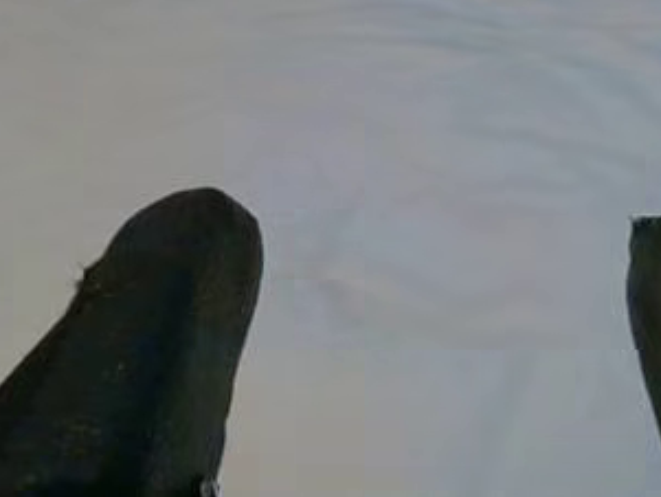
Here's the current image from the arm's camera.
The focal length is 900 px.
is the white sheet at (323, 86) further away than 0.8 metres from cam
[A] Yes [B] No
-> B
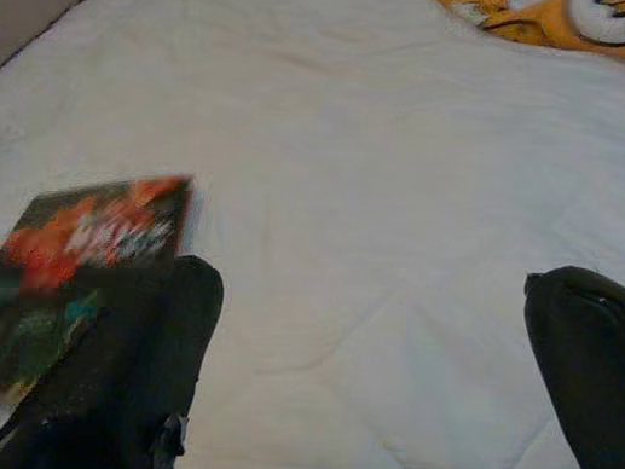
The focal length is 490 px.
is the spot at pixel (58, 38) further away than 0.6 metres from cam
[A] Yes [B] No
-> A
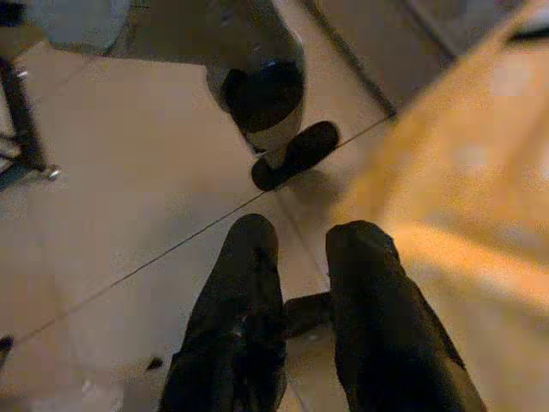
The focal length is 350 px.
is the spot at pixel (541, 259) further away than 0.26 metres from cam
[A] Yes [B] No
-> B
